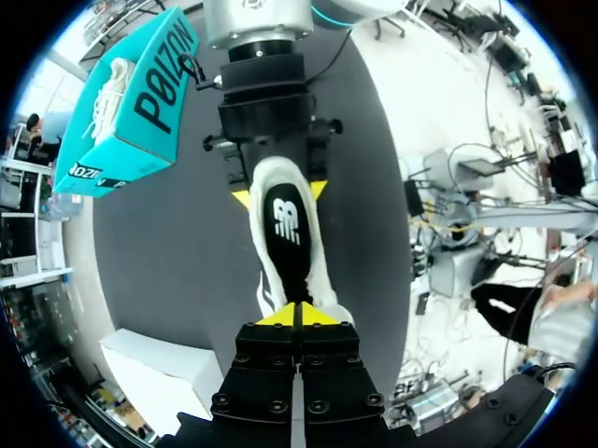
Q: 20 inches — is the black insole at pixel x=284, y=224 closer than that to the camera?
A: Yes
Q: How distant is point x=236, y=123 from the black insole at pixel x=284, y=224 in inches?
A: In the real scene, the black insole at pixel x=284, y=224 and point x=236, y=123 are separated by 5.9 inches, point to point.
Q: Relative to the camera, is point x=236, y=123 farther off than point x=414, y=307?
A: No
